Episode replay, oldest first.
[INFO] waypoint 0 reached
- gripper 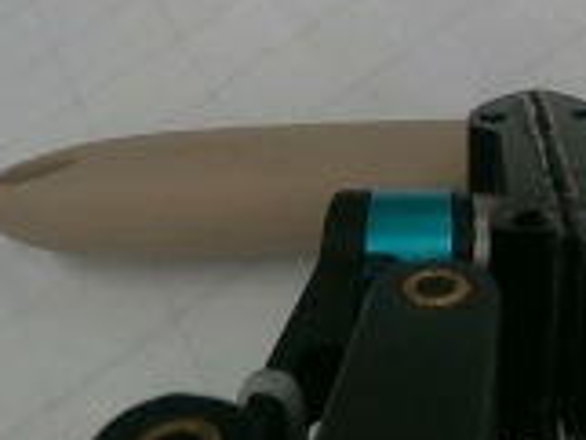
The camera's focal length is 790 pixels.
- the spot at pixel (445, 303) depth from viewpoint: 6.8 cm
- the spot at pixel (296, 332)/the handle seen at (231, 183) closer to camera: the spot at pixel (296, 332)
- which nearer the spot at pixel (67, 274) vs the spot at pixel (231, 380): the spot at pixel (231, 380)
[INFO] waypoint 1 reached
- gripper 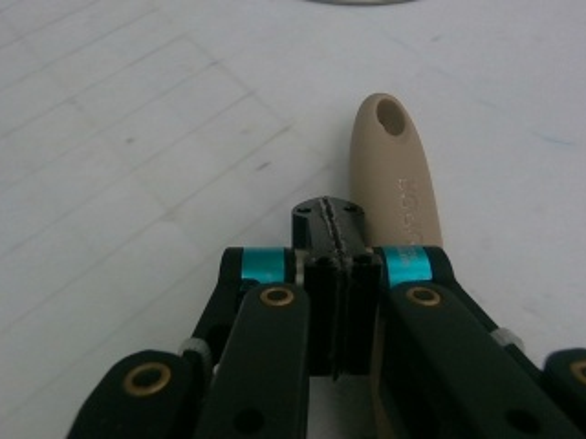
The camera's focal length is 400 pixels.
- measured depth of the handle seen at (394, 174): 9.2 cm
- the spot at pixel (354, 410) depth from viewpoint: 9.1 cm
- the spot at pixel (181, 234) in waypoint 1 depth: 11.4 cm
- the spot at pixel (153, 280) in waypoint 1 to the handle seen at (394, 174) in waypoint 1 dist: 6.9 cm
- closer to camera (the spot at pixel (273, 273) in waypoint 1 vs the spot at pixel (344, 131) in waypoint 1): the spot at pixel (273, 273) in waypoint 1
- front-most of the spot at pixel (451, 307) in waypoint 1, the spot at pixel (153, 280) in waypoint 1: the spot at pixel (451, 307) in waypoint 1
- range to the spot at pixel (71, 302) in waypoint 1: 10.5 cm
